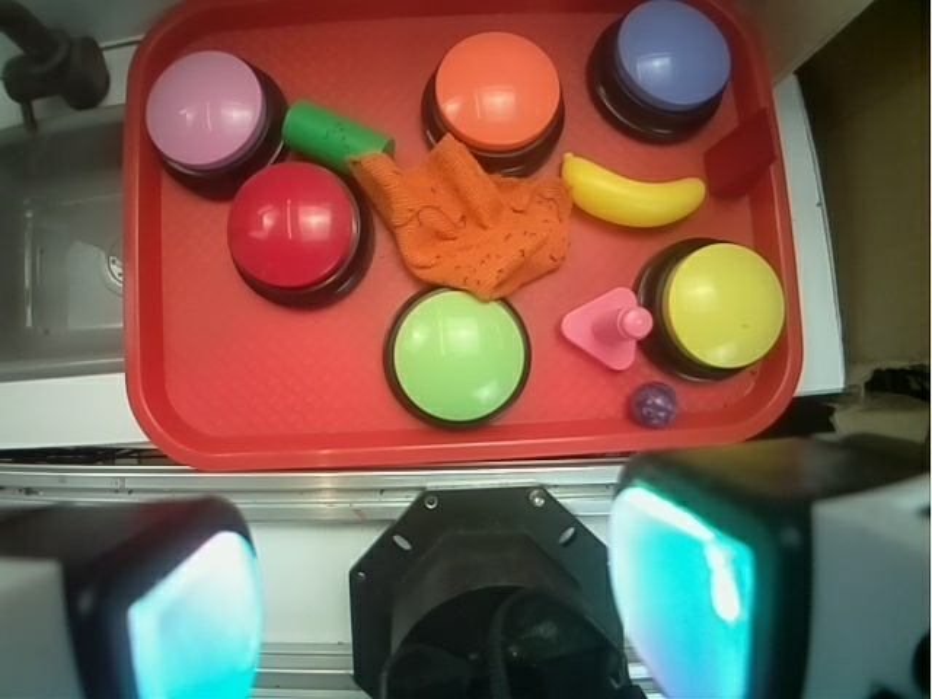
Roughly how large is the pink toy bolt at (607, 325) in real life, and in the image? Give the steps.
Actual size: about 4.6 cm
Endpoints: (588, 355), (631, 291)
Size in pixels = sqrt((631 - 588)^2 + (355 - 291)^2) = 77 px
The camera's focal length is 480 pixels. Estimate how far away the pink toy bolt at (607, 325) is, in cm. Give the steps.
Distance = focal length * actual size / size in pixels = 480 * 4.6 / 77 = 28.7 cm
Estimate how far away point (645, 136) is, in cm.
29.3
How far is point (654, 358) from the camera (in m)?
0.290
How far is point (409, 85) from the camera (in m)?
0.297
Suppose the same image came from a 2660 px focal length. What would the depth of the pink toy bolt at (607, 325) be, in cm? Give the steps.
Distance = focal length * actual size / size in pixels = 2660 * 4.6 / 77 = 158.9 cm
